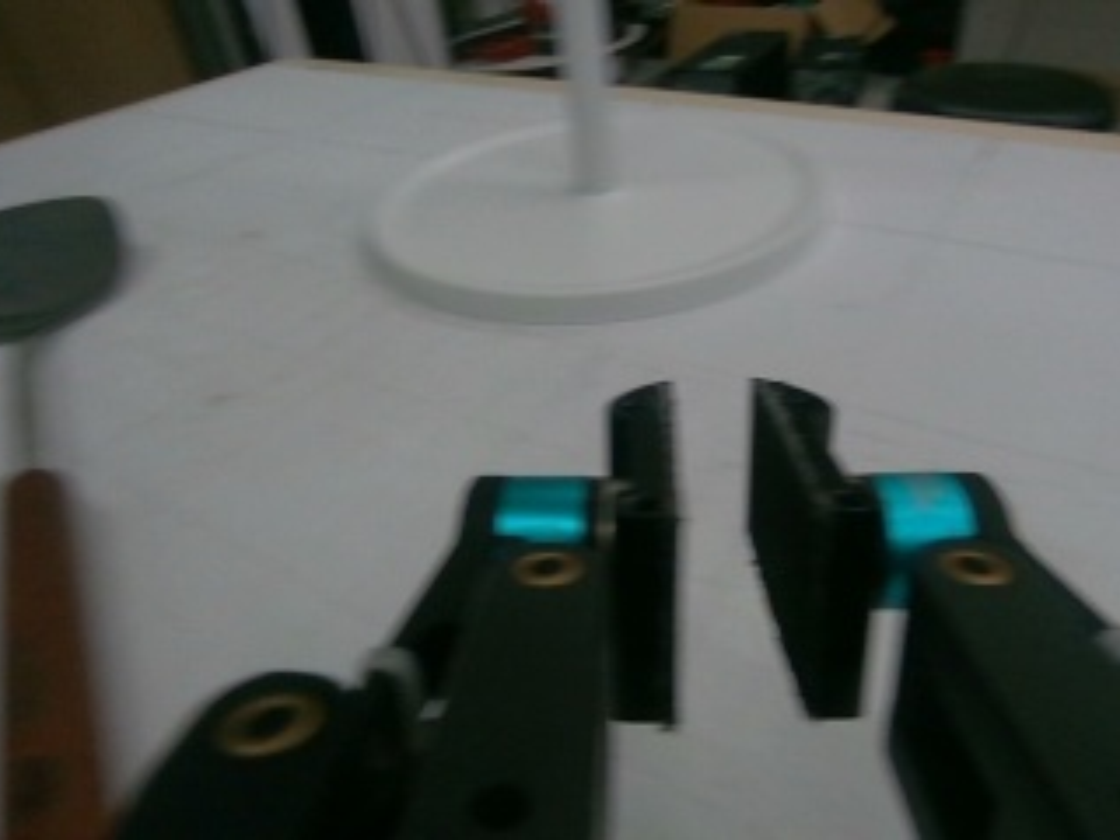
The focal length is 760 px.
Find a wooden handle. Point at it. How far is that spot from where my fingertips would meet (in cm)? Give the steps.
Where the fingertips would meet: pixel (693, 463), depth ≈ 11.2 cm
Wooden handle: pixel (54, 785), depth ≈ 14.4 cm
Ahead = object depth − fingertip depth = 14.4 − 11.2 = 3.2 cm
Right of the fingertips ≈ -11.9 cm
Down from the fingertips ≈ 6.4 cm
Total distance = √(ahead² + right² + down²) = √(3.2² + (-11.9)² + 6.4²) = 13.9 cm
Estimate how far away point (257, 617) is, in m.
0.182
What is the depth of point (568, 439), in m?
0.228
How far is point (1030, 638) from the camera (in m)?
0.058
